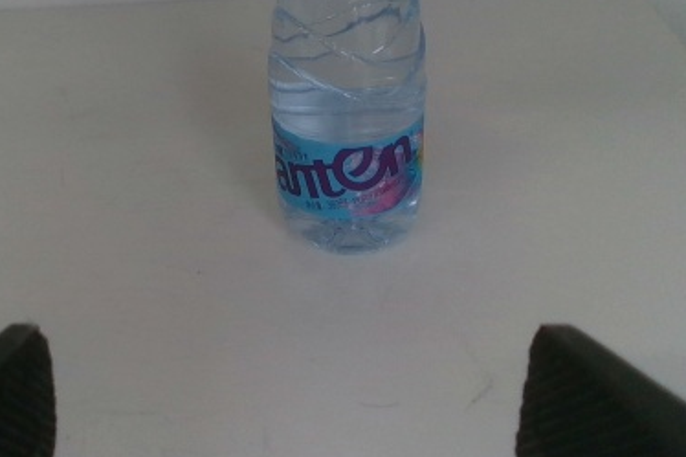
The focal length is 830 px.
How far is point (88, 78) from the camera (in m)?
0.538
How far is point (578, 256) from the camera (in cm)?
35.7
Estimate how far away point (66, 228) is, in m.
0.404
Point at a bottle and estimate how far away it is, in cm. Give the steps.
Location: (345, 26)
Edges: (272, 48), (424, 48)
Size in pixels = 424 - 272 = 152 px
Physical size ≈ 5.9 cm
Distance = focal length * physical size / size in pixels = 830 * 5.9 / 152 = 32.2 cm
